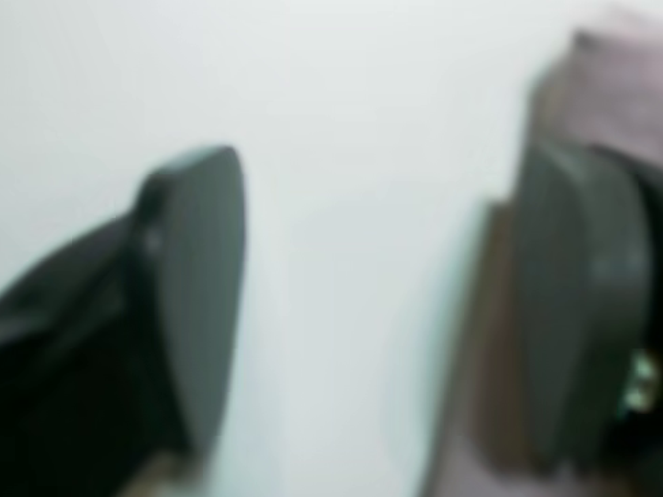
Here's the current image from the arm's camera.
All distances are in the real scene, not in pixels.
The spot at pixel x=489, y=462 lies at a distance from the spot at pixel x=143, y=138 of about 7.6cm.
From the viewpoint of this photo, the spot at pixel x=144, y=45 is 11.9cm away.
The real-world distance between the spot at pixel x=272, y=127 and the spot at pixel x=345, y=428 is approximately 5.1cm.
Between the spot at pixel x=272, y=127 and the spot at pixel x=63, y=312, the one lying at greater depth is the spot at pixel x=272, y=127.
